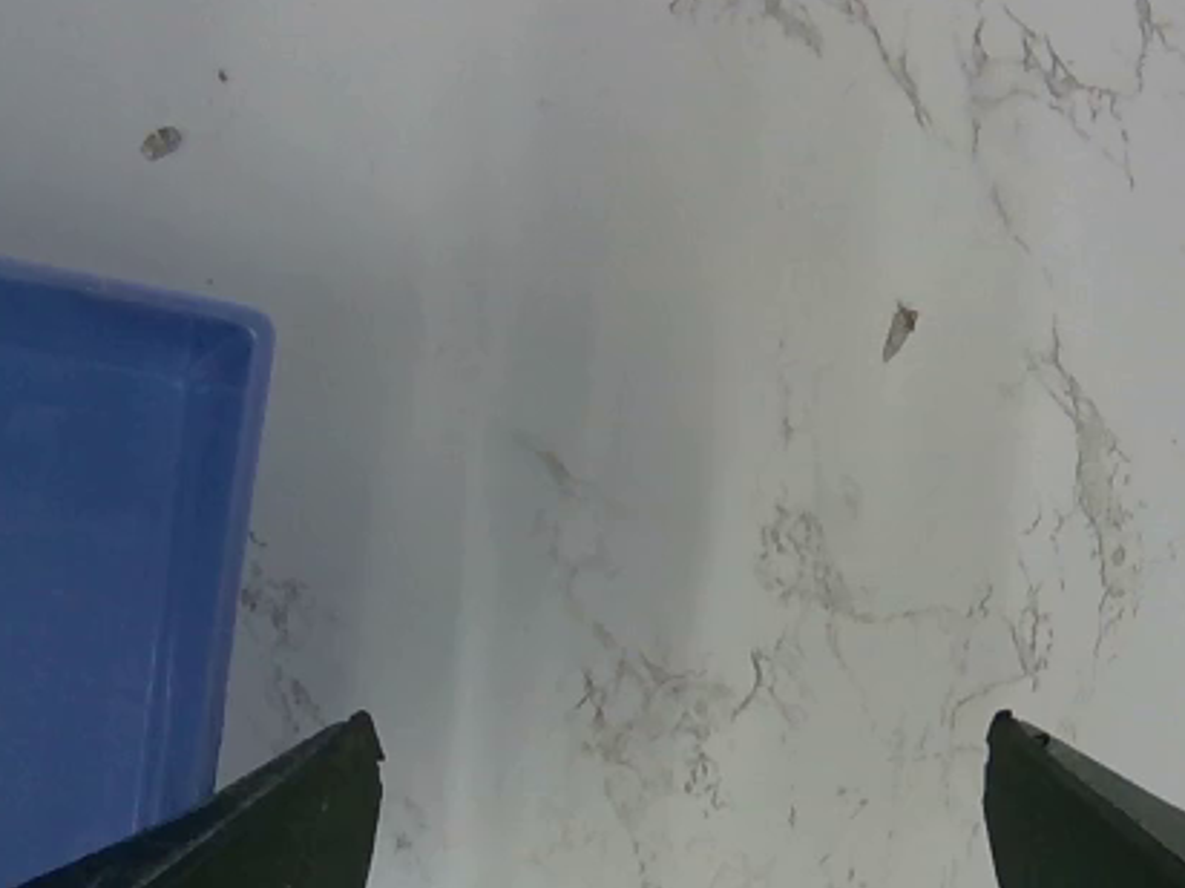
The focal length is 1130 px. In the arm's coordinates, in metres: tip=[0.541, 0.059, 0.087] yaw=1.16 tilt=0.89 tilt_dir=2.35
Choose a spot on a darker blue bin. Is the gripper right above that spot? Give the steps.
Darker blue bin: at (15, 446)
Where the gripper would land: (524, 683)
Offset right in the image ≈ -0.080 m
Offset up in the image ≈ 0.041 m
Image right, in the arm's axes = (cos(yaw), sin(yaw)) = (cos(1.16), sin(1.16)) = (0.399, 0.917)
Image up, in the arm's axes = (-sin(yaw), cos(yaw)) = (-0.917, 0.399)
Move = offset right × image right + offset up × image up = -0.080 × (0.399, 0.917) + 0.041 × (-0.917, 0.399) = (-0.070, -0.057) m
Goal = tip + move = (0.541, 0.059) + (-0.070, -0.057) = (0.471, 0.002) m
Length of the move = √((-0.070)² + (-0.057)²) = 0.090 m
Lined up (within 0.02 m)? 0.090 ≥ 0.02, so no
